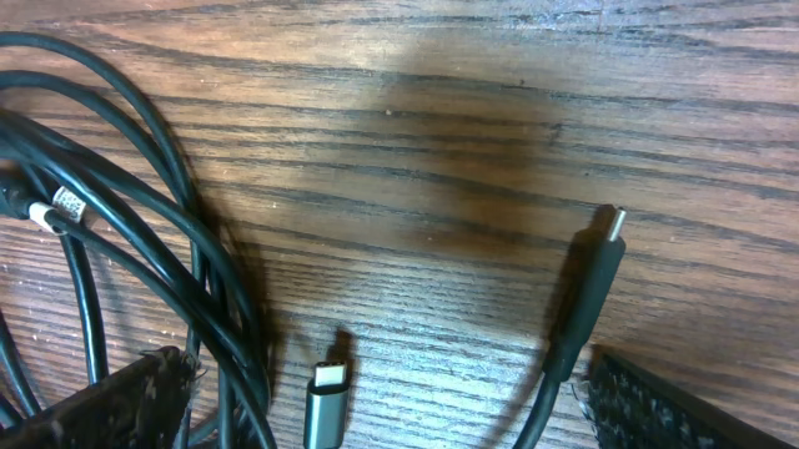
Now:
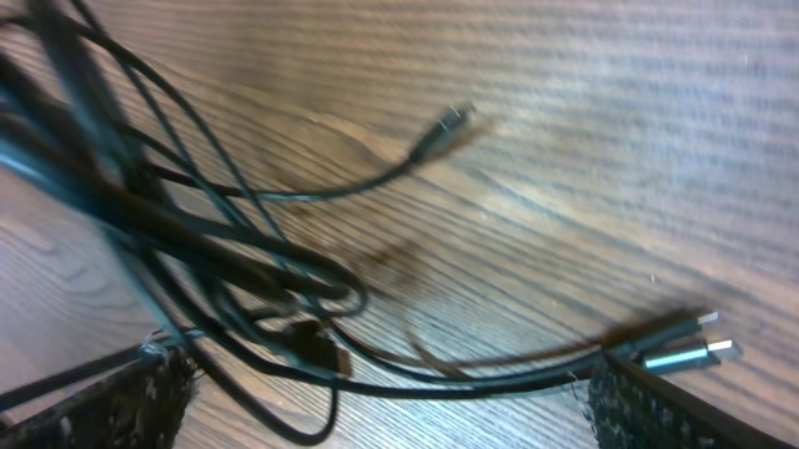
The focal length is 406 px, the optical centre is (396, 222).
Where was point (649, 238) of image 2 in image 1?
[362, 45]
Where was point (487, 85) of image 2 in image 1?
out of view
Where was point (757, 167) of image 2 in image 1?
out of view
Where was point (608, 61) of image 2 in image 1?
out of view
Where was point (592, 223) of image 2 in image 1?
[277, 53]
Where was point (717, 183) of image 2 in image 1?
out of view
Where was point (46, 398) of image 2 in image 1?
out of view
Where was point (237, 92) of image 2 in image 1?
out of view
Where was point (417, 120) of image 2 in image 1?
out of view
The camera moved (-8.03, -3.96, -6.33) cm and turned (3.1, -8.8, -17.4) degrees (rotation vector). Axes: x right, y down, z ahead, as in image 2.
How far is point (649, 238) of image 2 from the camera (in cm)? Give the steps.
Same point in image 1: (362, 45)
Lens distortion: small
Corrected for the turn = (362, 45) rotated by (-3.1, 8.8, 17.4) degrees = (474, 76)
Disparity in x = 474 − 649 = -175 px
Pixels from centre = 474 − 396 = 78 px
Depth = (focal length × move right − pixels from centre × move ahead) ÷ disparity = (406 × (-8.03) − 78 × (-6.33)) ÷ (-175) = (-3260.18 − (-493.74)) ÷ (-175) = -2766.44 ÷ (-175) = 15.8 cm
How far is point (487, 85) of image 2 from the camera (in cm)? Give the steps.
Same point in image 1: out of view, so can't triangulate
Estimated depth ≈ 17.4 cm
